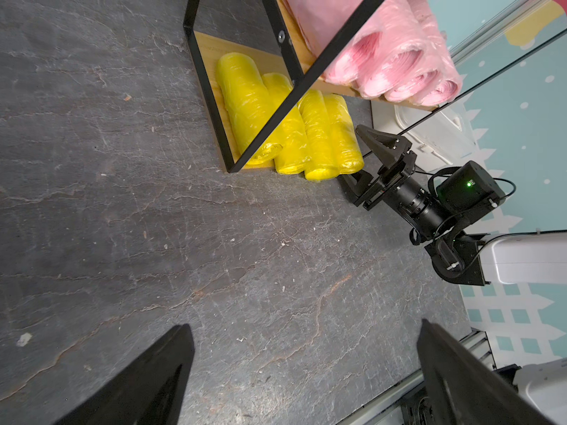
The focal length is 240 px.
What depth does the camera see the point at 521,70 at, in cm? 54.3 centimeters
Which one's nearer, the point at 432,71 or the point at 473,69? the point at 432,71
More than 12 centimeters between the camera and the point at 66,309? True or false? true
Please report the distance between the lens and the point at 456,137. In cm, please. 52.2 centimeters
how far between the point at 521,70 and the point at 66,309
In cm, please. 93.7 centimeters
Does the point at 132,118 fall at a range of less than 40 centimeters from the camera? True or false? true
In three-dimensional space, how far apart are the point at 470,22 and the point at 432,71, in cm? 64.3 centimeters
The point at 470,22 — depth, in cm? 59.0 centimeters
